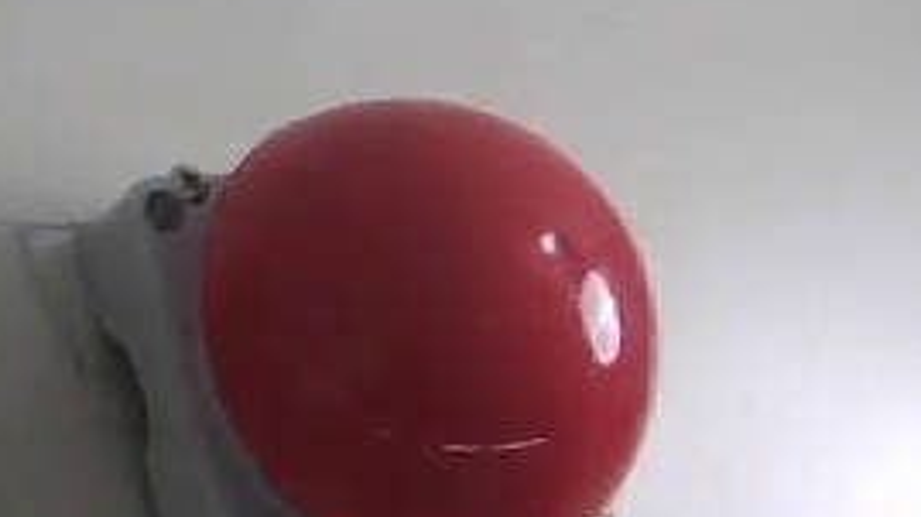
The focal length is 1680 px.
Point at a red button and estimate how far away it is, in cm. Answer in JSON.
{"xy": [422, 285], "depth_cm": 26.7}
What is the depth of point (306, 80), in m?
0.36
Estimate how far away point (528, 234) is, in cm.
27.6
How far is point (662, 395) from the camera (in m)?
0.40
